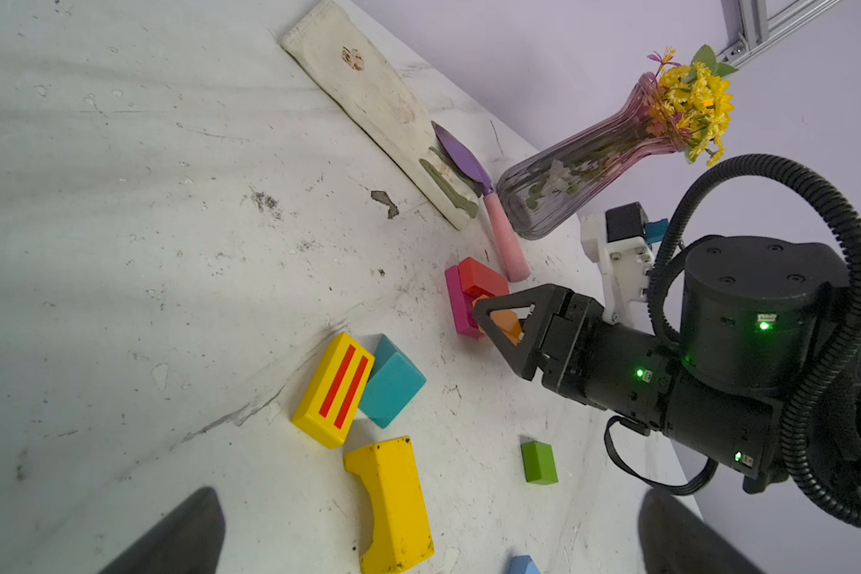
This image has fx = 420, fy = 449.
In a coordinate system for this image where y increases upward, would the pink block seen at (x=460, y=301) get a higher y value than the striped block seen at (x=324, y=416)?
yes
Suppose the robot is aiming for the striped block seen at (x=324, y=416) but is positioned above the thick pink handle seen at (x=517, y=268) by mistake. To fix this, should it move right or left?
left
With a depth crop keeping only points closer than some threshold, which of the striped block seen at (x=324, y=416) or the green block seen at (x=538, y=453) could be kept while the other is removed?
the striped block
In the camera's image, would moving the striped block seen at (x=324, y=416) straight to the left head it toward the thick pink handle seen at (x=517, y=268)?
no
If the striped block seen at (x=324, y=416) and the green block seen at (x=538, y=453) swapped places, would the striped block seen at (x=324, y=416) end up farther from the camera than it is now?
yes
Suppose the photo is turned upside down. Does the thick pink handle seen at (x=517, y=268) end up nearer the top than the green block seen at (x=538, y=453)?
no
